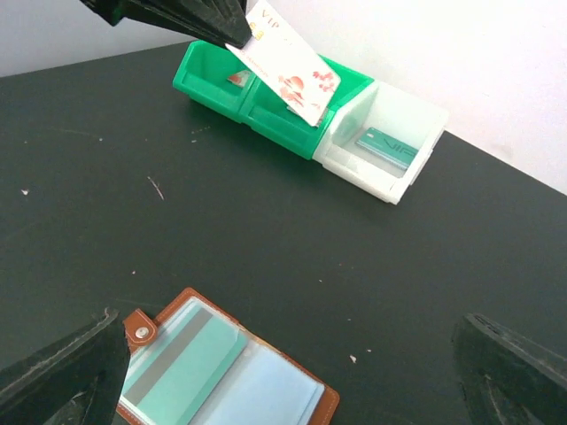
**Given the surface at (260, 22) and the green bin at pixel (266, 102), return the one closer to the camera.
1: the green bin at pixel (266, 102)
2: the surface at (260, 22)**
2

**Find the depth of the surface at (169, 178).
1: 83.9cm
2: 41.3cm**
2

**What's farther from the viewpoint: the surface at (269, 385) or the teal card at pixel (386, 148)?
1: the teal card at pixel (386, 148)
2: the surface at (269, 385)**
1

